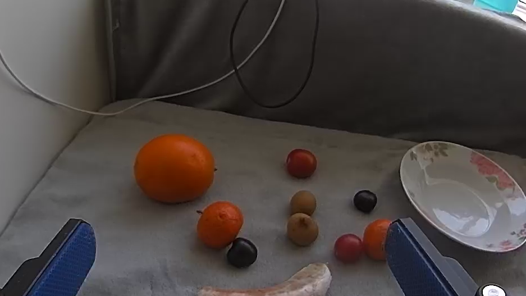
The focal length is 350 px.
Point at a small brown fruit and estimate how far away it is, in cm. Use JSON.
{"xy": [302, 227], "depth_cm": 28.3}
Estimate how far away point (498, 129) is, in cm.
43.4
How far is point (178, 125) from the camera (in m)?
0.424
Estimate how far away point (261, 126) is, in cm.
43.8
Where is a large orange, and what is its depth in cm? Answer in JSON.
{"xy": [174, 167], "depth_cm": 29.8}
